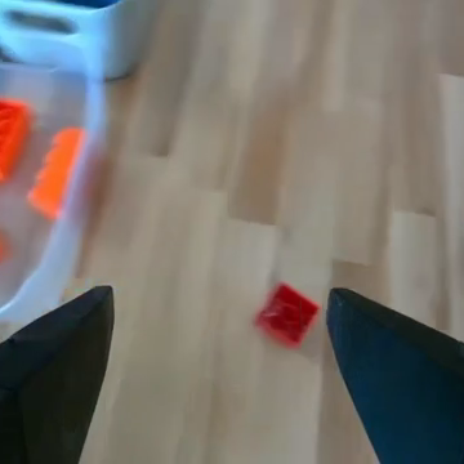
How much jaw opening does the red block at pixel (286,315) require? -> 3.1 cm
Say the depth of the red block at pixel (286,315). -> 28.3 cm
